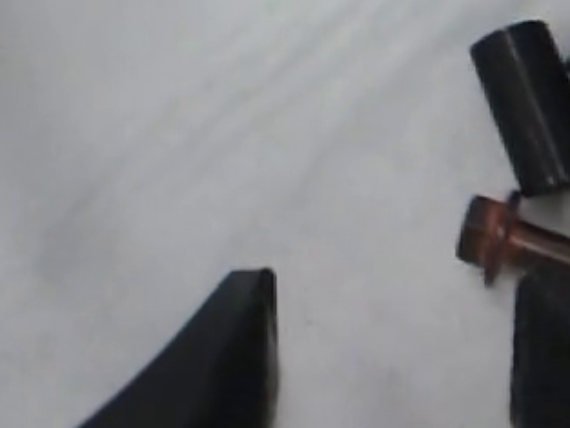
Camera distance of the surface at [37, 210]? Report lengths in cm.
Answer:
23.8 cm
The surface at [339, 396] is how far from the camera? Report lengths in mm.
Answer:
206 mm
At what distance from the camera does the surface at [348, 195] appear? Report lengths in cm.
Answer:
20.7 cm
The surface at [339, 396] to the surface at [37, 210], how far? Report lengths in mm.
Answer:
91 mm
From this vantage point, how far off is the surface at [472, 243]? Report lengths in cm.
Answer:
18.7 cm
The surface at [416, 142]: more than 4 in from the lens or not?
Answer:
yep
